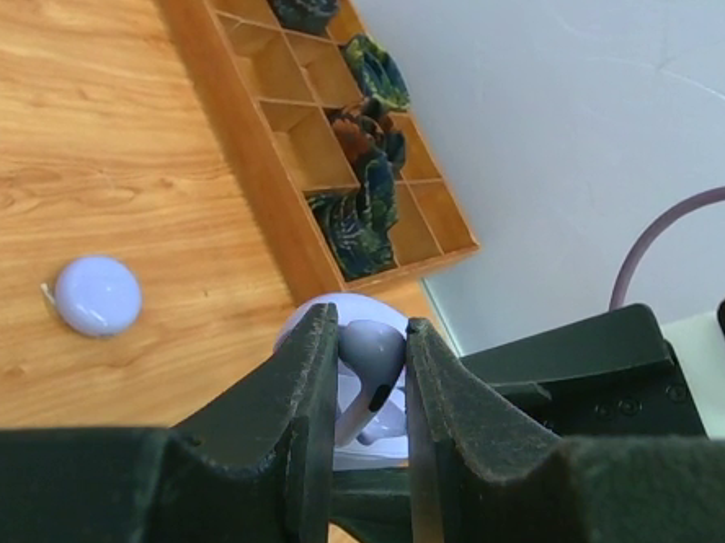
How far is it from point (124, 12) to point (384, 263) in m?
0.297

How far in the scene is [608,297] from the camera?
2.155ft

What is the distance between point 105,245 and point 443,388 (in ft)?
1.176

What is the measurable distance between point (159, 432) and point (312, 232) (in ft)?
1.512

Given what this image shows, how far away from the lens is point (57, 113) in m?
0.426

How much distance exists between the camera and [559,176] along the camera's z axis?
2.185 ft

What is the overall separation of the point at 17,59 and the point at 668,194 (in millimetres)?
565

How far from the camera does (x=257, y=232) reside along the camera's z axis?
0.521 metres

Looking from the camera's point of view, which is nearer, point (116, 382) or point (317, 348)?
point (317, 348)

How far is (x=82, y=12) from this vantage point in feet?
1.585

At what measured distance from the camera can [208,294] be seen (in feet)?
1.490

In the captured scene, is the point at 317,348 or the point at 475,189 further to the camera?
the point at 475,189

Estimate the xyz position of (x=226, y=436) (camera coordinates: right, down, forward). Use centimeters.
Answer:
(-1.7, 2.0, 7.9)

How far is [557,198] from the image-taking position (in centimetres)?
67.0

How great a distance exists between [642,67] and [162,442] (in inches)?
26.38

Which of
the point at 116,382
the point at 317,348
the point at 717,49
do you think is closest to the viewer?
the point at 317,348

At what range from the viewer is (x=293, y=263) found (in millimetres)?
512

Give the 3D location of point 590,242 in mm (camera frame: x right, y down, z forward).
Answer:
(237, -31, 658)

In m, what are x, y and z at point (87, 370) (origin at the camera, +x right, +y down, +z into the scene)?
(-0.156, 0.056, 0.364)

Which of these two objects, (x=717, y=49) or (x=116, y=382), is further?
(x=717, y=49)

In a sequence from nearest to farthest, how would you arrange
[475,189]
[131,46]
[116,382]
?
1. [116,382]
2. [131,46]
3. [475,189]

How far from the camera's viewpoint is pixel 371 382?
0.470 ft

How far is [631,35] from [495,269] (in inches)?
11.00
